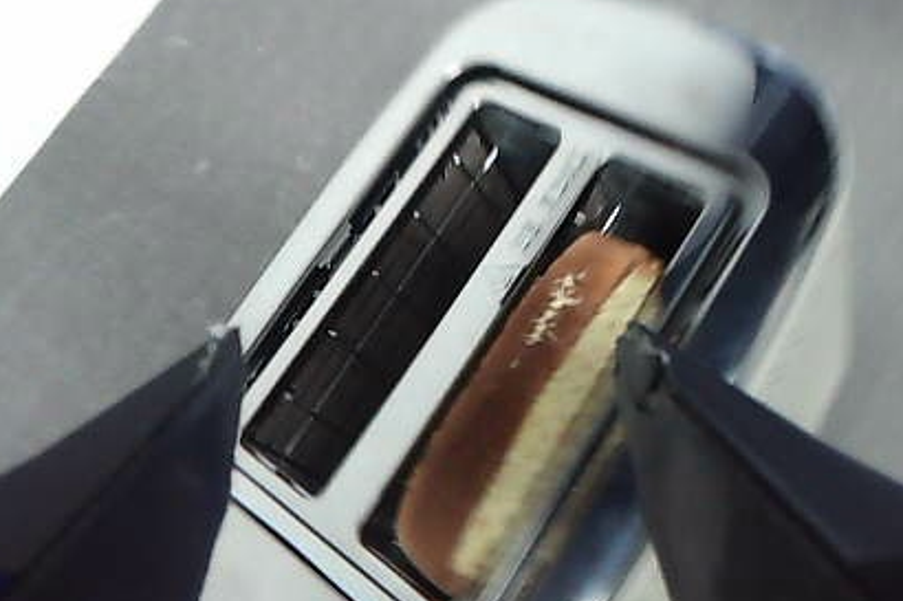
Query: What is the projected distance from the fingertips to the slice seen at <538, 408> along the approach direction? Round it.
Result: approx. 10 centimetres
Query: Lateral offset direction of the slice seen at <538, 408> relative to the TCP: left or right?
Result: right
